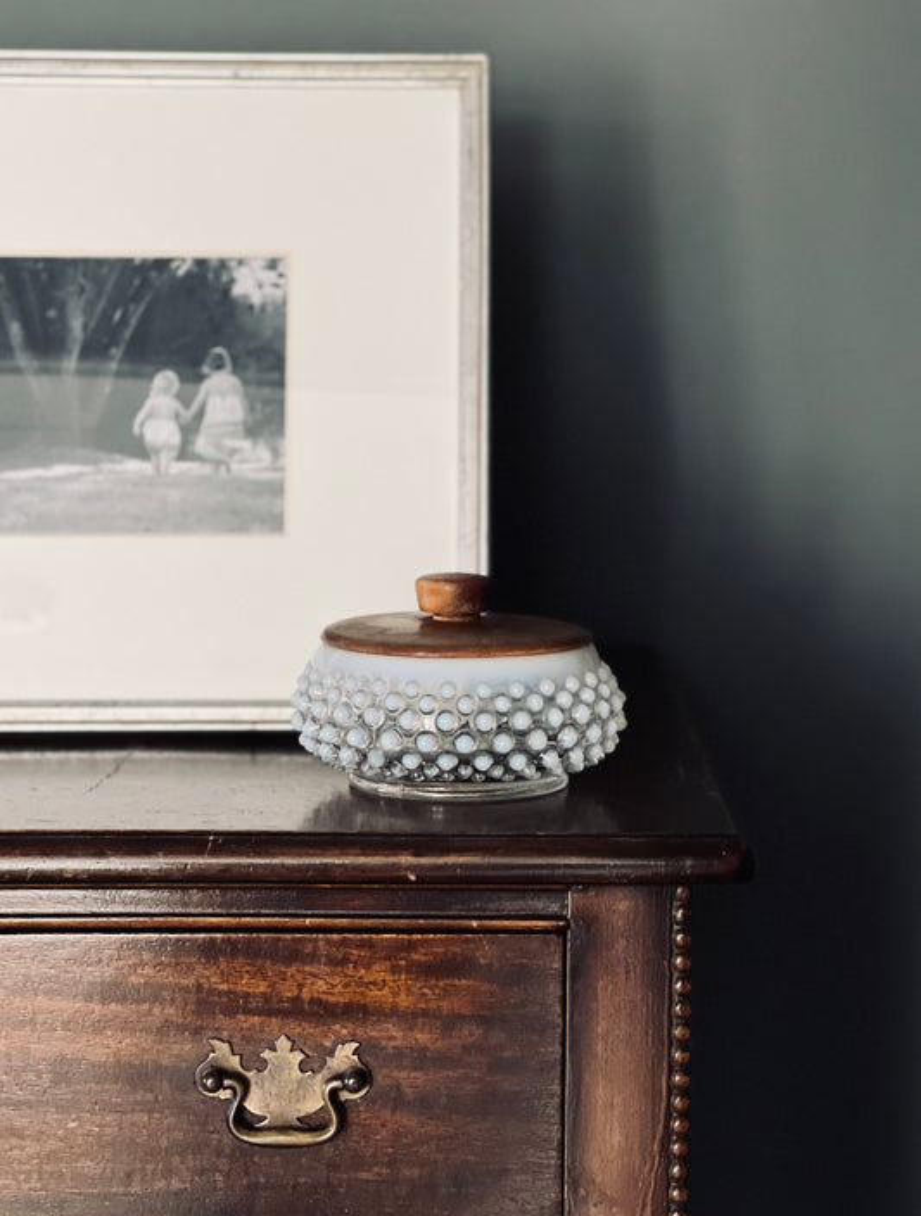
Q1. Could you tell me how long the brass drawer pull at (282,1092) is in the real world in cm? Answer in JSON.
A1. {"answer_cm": 7}

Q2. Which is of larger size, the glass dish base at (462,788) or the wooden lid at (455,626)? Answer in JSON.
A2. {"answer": "wooden lid"}

